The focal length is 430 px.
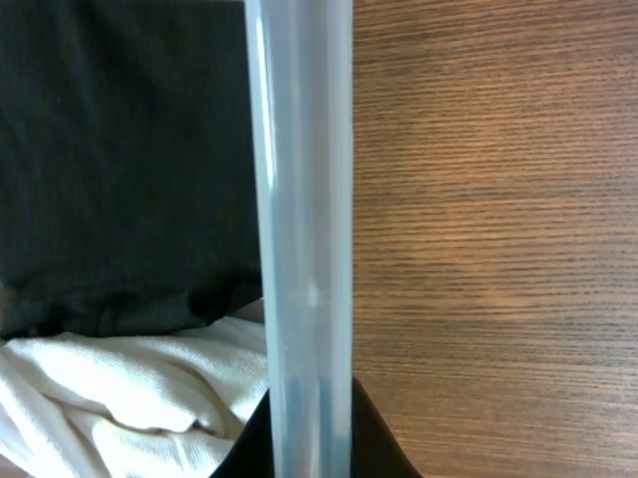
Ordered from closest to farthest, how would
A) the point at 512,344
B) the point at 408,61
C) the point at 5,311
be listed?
the point at 408,61 → the point at 512,344 → the point at 5,311

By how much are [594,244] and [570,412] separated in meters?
0.076

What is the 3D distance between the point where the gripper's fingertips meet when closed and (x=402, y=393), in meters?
0.118

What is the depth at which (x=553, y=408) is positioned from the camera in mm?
188

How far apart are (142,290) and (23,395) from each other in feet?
0.236

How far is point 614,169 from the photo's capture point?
0.520 ft

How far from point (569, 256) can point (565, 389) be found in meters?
0.060

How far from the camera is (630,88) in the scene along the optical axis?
0.495 feet

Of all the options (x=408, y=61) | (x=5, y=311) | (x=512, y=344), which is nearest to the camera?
(x=408, y=61)

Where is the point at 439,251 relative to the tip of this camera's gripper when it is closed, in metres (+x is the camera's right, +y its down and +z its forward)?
(0.049, -0.029, 0.085)

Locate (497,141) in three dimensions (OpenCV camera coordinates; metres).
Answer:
(0.069, -0.037, 0.164)

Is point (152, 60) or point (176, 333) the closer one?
point (152, 60)

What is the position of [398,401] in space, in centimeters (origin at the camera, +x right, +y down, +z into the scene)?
(3.7, 7.6, 20.1)

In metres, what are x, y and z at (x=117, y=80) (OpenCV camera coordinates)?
(-0.084, -0.066, 0.180)

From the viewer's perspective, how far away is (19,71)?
0.184 m

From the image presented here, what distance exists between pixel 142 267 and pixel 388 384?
0.125 meters

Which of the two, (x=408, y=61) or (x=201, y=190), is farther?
(x=201, y=190)

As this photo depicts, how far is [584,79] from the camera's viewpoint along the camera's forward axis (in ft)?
0.502

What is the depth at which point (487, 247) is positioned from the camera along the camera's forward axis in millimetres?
175

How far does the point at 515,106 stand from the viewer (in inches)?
6.28

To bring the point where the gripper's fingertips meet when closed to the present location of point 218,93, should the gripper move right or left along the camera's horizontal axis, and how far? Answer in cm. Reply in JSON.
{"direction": "left", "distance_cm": 4.1}

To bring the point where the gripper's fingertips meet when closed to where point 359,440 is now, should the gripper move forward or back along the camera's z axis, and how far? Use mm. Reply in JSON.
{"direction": "back", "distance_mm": 31}

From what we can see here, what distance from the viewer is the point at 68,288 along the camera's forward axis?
0.203 metres

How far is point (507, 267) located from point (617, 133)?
2.49 inches

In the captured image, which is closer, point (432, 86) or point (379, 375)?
point (432, 86)

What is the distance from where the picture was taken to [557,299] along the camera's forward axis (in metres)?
0.175
